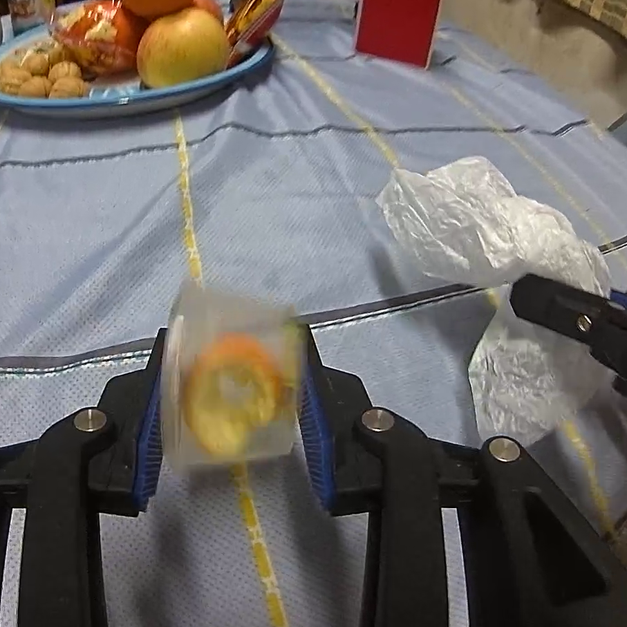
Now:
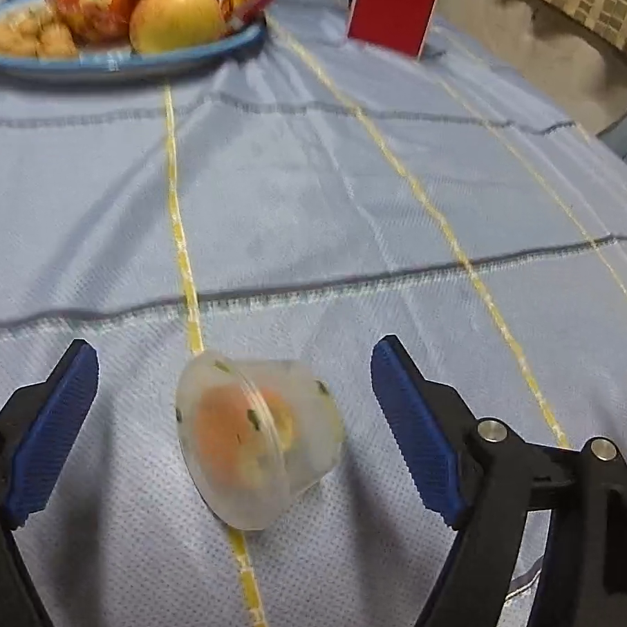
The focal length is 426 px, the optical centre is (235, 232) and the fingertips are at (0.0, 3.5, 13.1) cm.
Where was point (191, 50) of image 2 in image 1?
[198, 81]
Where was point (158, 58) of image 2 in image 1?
[167, 90]
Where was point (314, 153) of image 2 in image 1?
[328, 177]
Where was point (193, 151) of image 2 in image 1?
[207, 182]
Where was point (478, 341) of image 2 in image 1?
[498, 361]
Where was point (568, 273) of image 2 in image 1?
[587, 280]
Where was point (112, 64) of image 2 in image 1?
[122, 98]
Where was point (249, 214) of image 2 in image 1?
[265, 245]
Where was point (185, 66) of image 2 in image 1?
[195, 95]
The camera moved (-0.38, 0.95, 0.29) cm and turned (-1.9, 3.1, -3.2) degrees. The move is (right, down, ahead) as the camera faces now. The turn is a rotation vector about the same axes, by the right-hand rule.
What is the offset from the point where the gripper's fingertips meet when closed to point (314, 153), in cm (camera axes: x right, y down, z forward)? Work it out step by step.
Same point in image 1: (328, 177)
Lens distortion: small
With the camera's turn undone = (328, 177) rotated by (1.9, -3.1, 3.2) degrees = (308, 168)
Disparity in y = 168 − 153 = 15 px
Pixels from centre = 168 − 232 = -64 px
Depth = (focal length × move down − pixels from centre × move ahead) / disparity = (426 × 0.95 − (-64) × 0.29) / 15 = (404.7 − (-18.56)) / 15 = 423.26 / 15 = 28.2 cm
Right of the camera ≈ 5.4 cm
Down from the camera ≈ -5.4 cm
Offset = (right, down, depth) − fingertips = (5.4, -5.4, 28.2) − (0.0, 3.5, 13.1) = (5.4, -8.9, 15.1) cm
Between the fingers? no
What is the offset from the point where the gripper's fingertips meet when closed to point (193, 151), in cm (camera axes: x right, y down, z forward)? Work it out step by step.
Same point in image 1: (207, 182)
Lens distortion: too large to triangulate
Estimated depth ≈ 25.6 cm
Right of the camera ≈ -2.6 cm
Down from the camera ≈ -5.0 cm
Offset = (right, down, depth) − fingertips = (-2.6, -5.0, 25.6) − (0.0, 3.5, 13.1) = (-2.6, -8.5, 12.5) cm
Between the fingers? no
